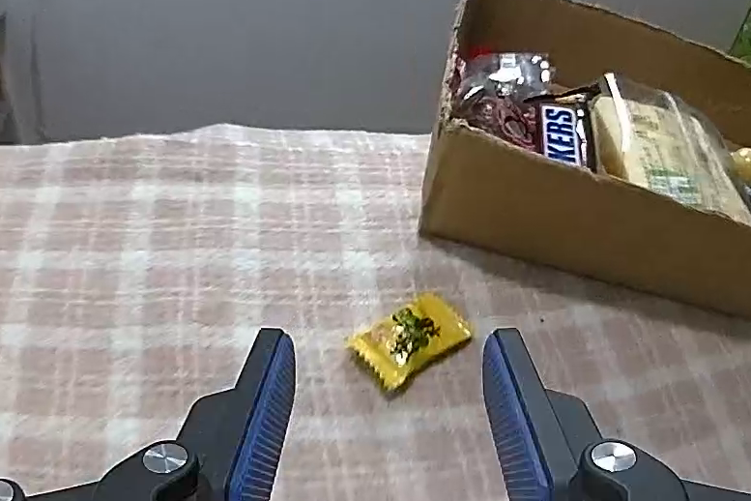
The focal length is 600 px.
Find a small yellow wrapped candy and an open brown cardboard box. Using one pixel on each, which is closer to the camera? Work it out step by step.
Small yellow wrapped candy: pixel (408, 342), depth ≈ 21.9 cm
Open brown cardboard box: pixel (633, 246), depth ≈ 24.5 cm
Depths: 21.9 < 24.5
Answer: small yellow wrapped candy
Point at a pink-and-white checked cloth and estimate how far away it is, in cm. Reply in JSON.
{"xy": [14, 284], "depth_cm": 20.9}
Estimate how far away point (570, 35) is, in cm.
35.8
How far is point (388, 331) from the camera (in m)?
0.22
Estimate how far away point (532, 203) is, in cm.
24.1
